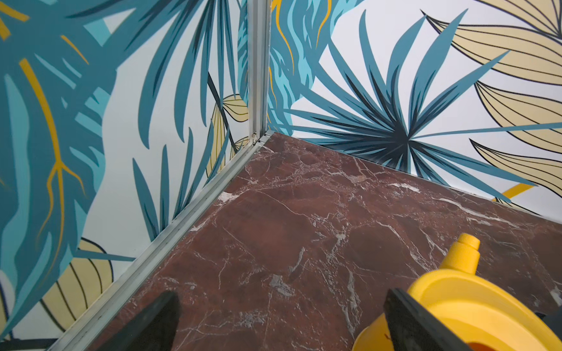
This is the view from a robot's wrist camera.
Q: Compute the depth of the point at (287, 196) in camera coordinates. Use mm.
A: Around 351 millimetres.
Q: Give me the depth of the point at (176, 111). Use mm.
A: Close to 277 millimetres.
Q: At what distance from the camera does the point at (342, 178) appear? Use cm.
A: It's roughly 38.9 centimetres from the lens.
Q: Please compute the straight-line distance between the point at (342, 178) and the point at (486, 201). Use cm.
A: They're about 25.1 centimetres apart.
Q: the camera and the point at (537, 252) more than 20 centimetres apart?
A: yes
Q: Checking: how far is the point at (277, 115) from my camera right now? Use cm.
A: Roughly 51.0 centimetres.
